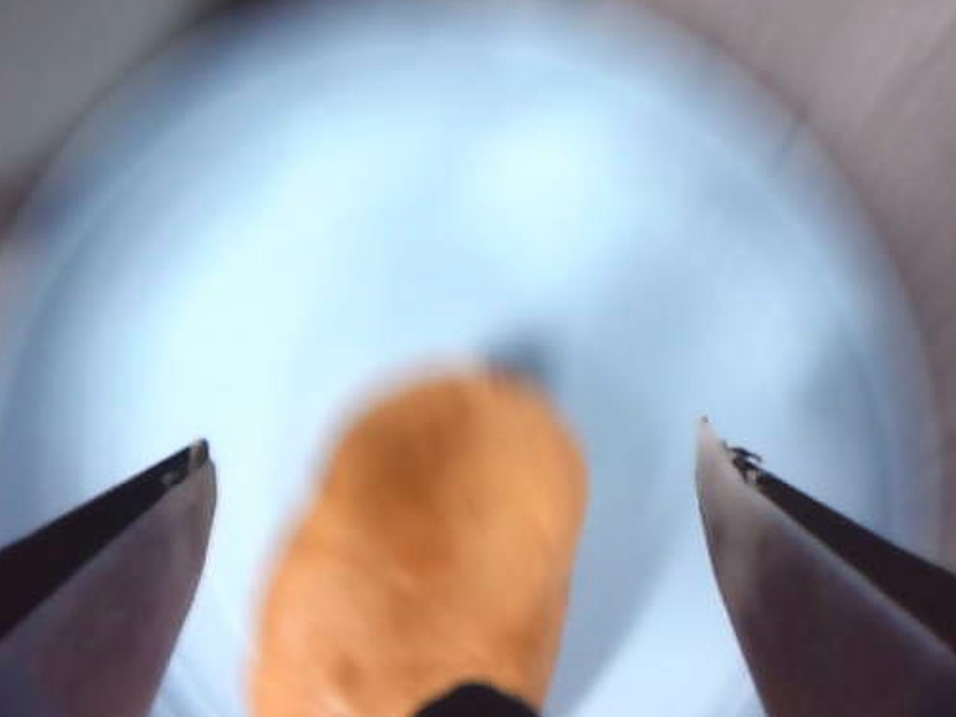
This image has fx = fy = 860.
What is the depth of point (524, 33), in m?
0.191
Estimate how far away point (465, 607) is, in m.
0.153
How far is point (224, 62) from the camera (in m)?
0.195
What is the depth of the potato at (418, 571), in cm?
15.8
